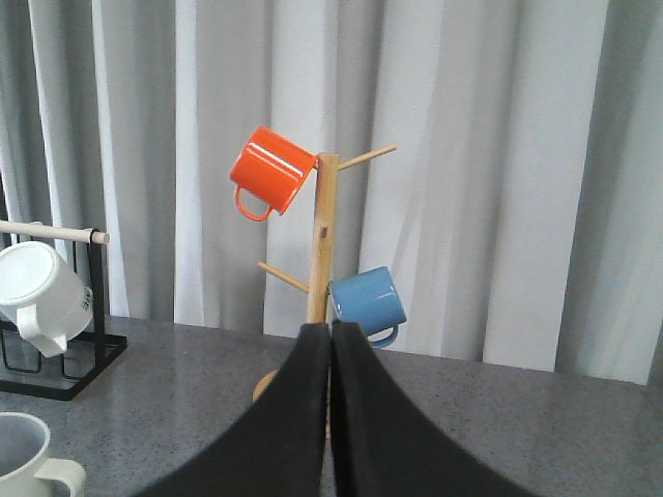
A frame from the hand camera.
What's the depth of the point at [423, 182] in this frame (centimetres)? Use a full sentence. Looking through the camera, the point at [423, 182] is about 64.4 cm away.
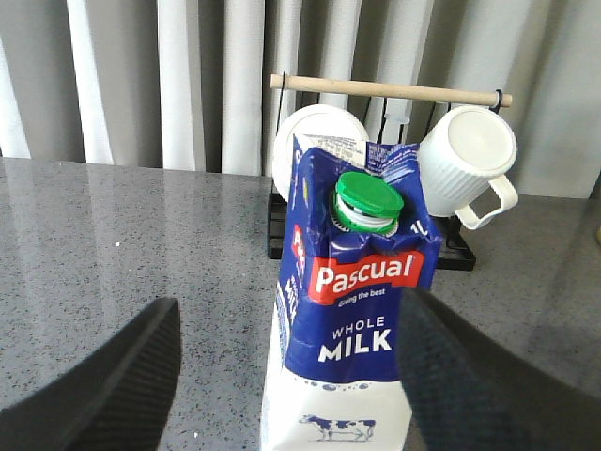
What's the depth of the point at [151, 390] in this frame (centimetres)? Use a full sentence. Looking through the camera, the point at [151, 390] is about 9.0 cm away.
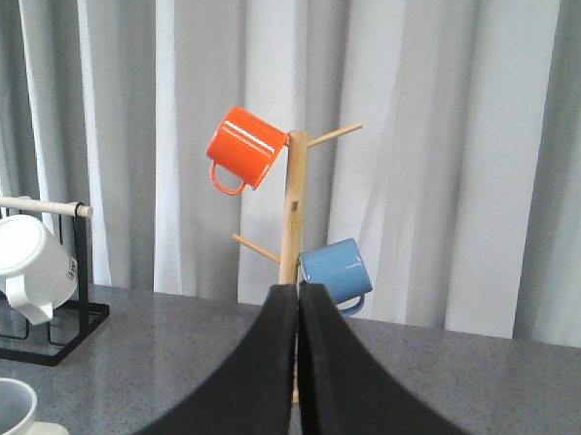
What's the depth of the point at [353, 326] in this frame (centimetres)? Use a full sentence. Looking through the camera, the point at [353, 326] is about 70.3 cm away.
